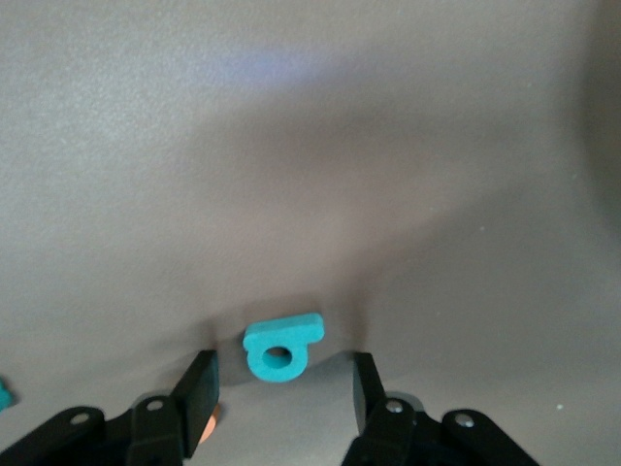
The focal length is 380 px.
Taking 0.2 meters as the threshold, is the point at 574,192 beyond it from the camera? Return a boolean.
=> False
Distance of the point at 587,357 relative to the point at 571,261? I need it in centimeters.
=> 4.9 centimeters.
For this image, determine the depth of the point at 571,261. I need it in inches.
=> 5.8 inches.
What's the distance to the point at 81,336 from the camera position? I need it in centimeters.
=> 15.0 centimeters.
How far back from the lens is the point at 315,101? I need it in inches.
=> 5.0 inches.
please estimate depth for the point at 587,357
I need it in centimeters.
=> 16.3 centimeters.
